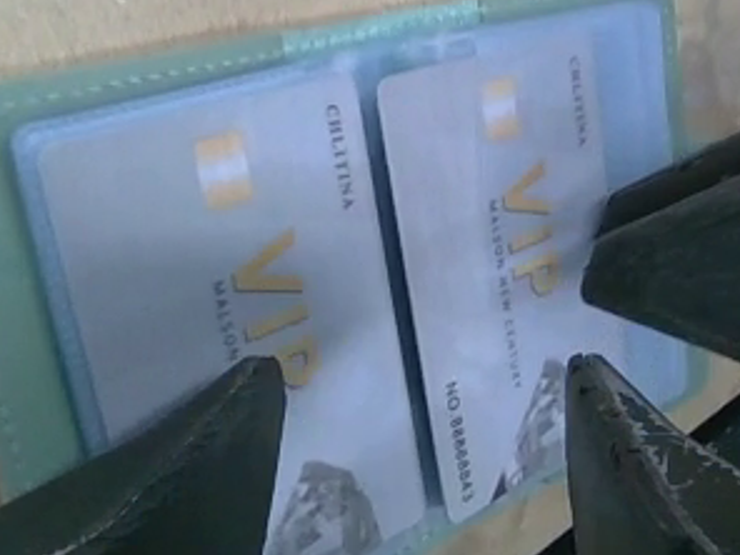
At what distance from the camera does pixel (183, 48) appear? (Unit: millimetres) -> roughly 154 mm
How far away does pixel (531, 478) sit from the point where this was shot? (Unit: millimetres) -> roughly 199 mm
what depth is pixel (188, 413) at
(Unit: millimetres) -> roughly 118 mm
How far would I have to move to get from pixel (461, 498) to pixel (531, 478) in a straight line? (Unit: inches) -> roughly 0.7 in
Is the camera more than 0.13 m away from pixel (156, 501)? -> no
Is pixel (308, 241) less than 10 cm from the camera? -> no
